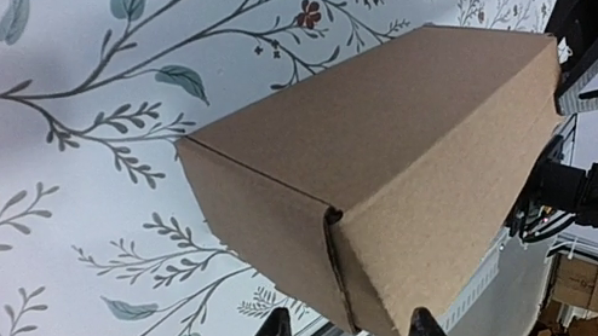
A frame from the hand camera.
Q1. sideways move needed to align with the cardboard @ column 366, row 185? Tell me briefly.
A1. Roughly 0.4 cm right.

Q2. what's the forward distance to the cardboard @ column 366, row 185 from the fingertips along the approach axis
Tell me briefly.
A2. Still 2.9 cm.

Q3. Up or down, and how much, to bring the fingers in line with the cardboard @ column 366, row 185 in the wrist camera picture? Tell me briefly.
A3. Approximately 2.4 cm up.

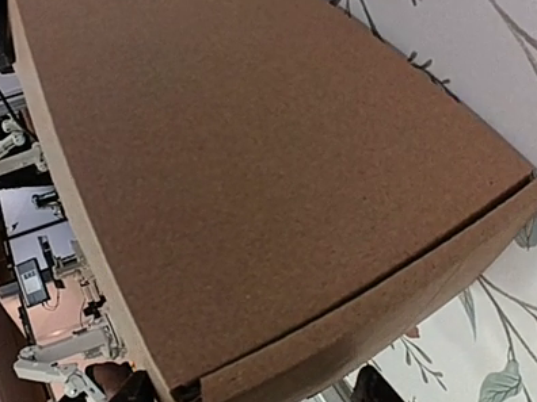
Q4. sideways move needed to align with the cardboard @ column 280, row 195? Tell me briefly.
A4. Roughly 0.5 cm right.

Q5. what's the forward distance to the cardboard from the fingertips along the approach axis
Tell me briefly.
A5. Still 1.7 cm.

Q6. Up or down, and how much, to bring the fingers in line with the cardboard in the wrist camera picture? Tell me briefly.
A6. Approximately 4.1 cm up.

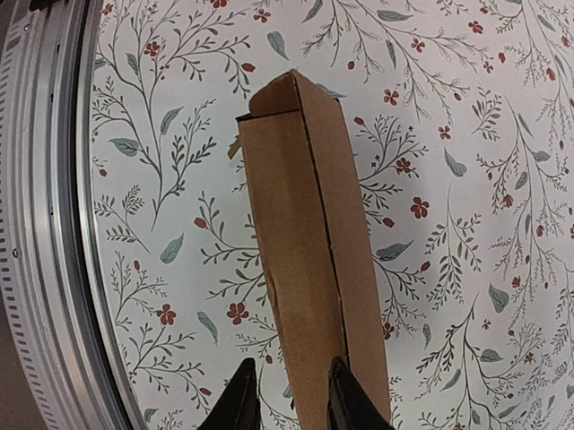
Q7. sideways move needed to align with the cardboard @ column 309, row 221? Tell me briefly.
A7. Roughly 0.8 cm right.

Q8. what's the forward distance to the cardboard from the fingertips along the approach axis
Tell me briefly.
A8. Still 5.8 cm.

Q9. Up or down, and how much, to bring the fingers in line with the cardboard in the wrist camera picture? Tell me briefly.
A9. Approximately 2.7 cm up.

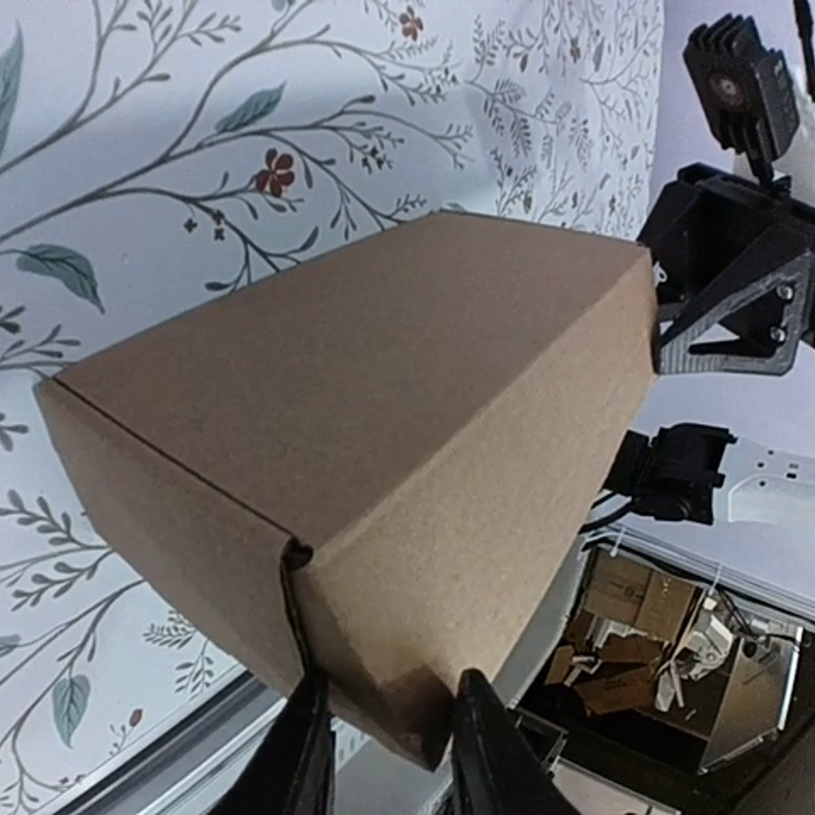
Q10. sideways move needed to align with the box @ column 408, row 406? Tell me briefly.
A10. Roughly 0.3 cm right.

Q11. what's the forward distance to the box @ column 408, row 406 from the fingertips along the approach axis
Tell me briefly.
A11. Still 3.1 cm.

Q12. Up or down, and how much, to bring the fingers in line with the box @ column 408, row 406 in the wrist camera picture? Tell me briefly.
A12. Approximately 4.2 cm up.

